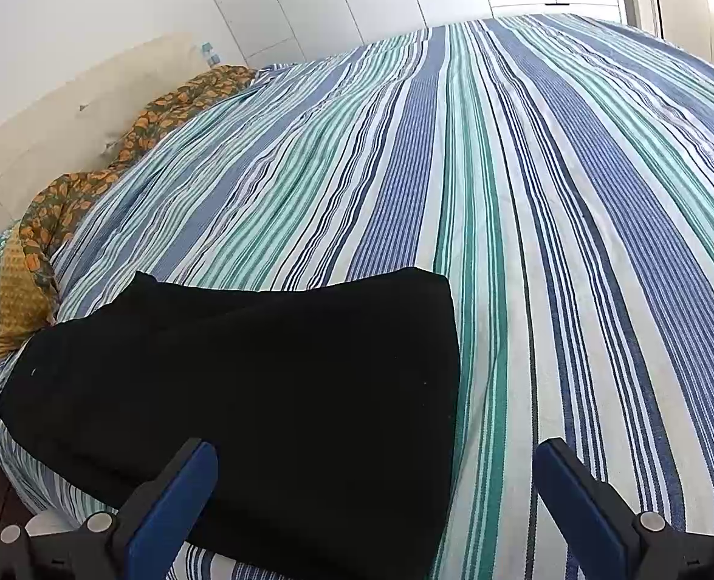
Looking at this photo, is the surface at [79, 208] farther from the camera than the bed at [641, 280]? True or false?
true

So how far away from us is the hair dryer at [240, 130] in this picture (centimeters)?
hair dryer not visible

